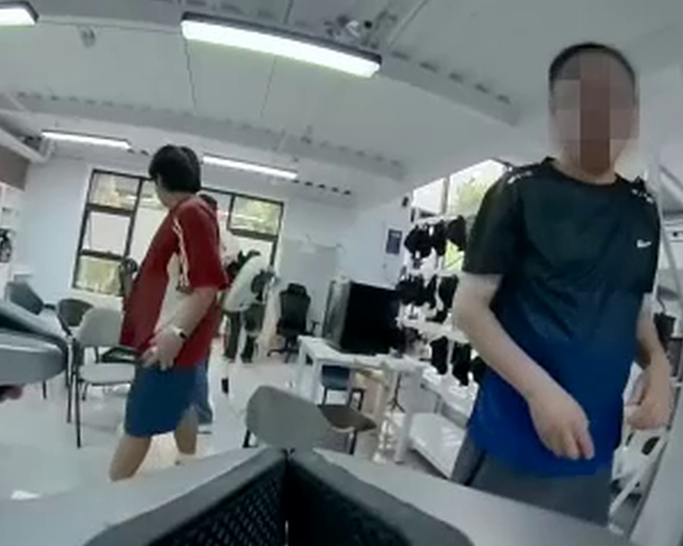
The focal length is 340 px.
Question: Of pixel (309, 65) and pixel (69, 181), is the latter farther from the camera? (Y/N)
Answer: Y

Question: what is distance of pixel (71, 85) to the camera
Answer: Roughly 2.8 m

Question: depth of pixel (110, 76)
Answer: Roughly 2.7 m

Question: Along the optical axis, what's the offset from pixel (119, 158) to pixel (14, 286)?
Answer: Roughly -2.1 m

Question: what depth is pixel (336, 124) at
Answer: Roughly 3.5 m

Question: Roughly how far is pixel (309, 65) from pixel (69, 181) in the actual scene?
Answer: Roughly 4.0 m

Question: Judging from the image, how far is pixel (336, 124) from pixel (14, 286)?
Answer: Roughly 3.4 m

